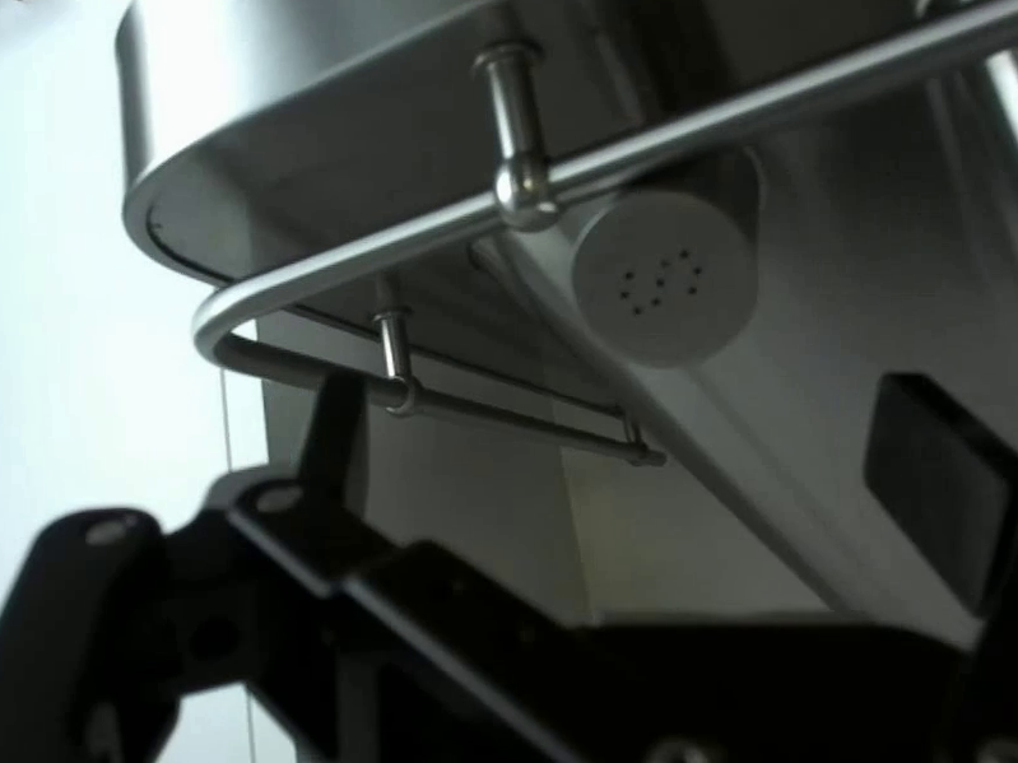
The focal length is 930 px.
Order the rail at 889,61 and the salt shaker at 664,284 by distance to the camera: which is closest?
rail
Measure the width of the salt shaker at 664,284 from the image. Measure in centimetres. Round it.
4
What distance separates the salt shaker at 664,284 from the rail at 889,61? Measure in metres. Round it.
0.06
